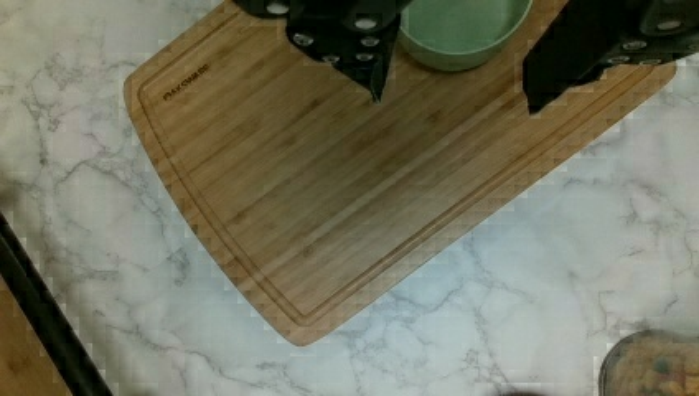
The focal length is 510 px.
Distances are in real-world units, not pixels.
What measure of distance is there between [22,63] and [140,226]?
8.16 inches

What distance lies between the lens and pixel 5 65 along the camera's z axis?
0.500 m

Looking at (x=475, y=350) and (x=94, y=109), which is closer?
(x=475, y=350)

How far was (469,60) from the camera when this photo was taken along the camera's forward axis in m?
0.396

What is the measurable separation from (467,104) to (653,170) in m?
0.166

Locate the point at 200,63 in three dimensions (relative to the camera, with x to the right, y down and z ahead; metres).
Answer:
(-0.143, -0.118, 0.465)

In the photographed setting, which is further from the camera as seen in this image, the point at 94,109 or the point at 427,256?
the point at 94,109

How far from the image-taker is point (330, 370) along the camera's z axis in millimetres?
438

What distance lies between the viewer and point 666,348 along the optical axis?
343mm

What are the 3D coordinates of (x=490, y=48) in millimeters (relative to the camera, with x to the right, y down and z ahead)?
(99, -107, 380)

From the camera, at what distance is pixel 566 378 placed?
0.421 meters

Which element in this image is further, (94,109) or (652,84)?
(94,109)

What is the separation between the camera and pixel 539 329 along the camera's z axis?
0.427 m

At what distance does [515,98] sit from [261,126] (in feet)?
0.728

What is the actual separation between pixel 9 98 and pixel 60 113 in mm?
58

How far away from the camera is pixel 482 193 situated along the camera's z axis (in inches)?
16.99

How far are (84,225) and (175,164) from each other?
10.7 centimetres

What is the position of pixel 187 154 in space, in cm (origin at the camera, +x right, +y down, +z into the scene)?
(-15.2, -3.4, 45.5)

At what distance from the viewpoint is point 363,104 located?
446mm

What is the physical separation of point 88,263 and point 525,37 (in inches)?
17.28

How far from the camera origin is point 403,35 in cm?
40.2
